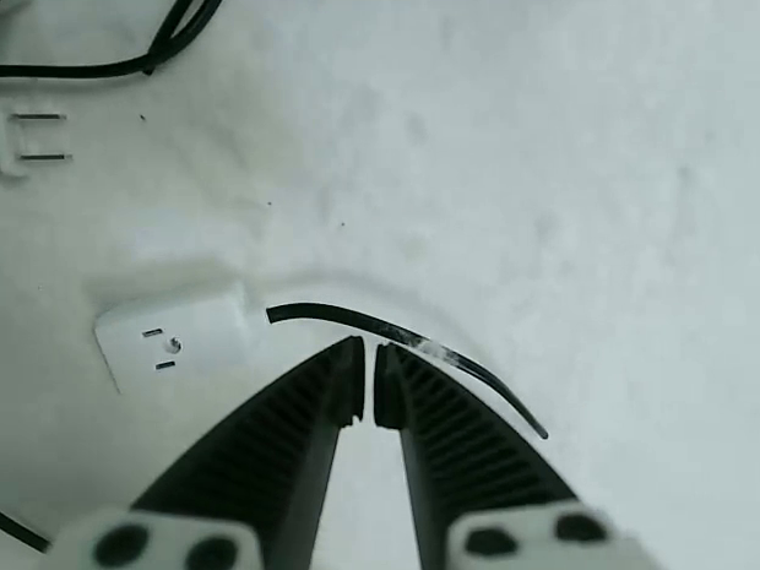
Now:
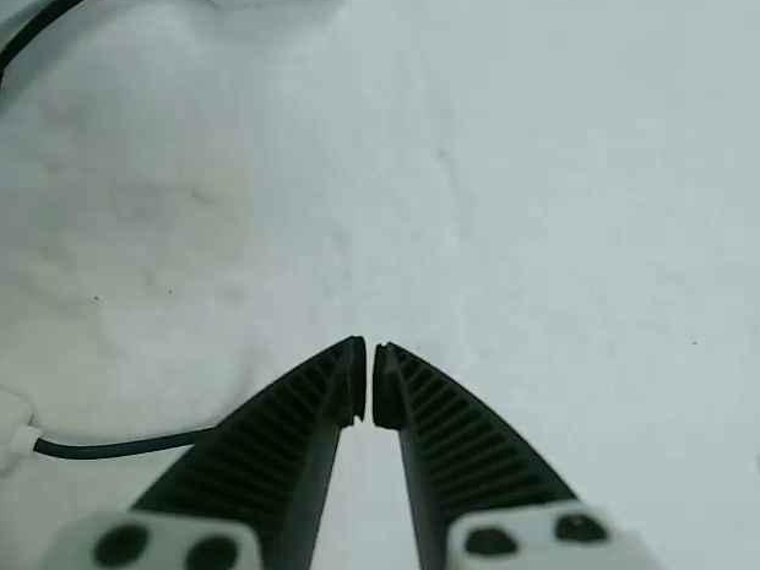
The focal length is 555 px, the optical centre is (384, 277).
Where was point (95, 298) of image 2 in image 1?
[260, 204]
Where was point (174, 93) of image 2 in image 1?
[437, 10]
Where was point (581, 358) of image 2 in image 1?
[720, 415]
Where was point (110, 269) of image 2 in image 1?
[290, 178]
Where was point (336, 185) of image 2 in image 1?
[563, 169]
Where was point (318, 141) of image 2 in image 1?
[565, 116]
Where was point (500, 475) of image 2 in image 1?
on the gripper
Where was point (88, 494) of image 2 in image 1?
[173, 400]
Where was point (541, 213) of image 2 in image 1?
[751, 265]
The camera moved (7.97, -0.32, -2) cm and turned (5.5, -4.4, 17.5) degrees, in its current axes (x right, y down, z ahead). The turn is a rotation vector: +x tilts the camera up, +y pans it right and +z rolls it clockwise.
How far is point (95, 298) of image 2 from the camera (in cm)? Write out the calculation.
In image 1: (260, 204)
Lens distortion: small
Without the rotation = (260, 204) rotated by (-5.5, 4.4, -17.5) degrees = (296, 291)
Shift in x = 296 - 95 = 201 px
Pixels from centre = 296 - 384 = -88 px
Depth = (focal length * move right - pixels from centre * move ahead) / shift = (555 * 7.97 - (-88) * (-2)) / 201 = (4423.35 - 176) / 201 = 4247.35 / 201 = 21.1 cm
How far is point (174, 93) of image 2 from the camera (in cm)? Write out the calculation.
In image 1: (437, 10)
Lens distortion: small
Without the rotation = (437, 10) rotated by (-5.5, 4.4, -17.5) degrees = (404, 61)
Shift in x = 404 - 174 = 230 px
Pixels from centre = 404 - 384 = 20 px
Depth = (focal length * move right - pixels from centre * move ahead) / shift = (555 * 7.97 - 20 * (-2)) / 230 = (4423.35 - (-40)) / 230 = 4463.35 / 230 = 19.4 cm
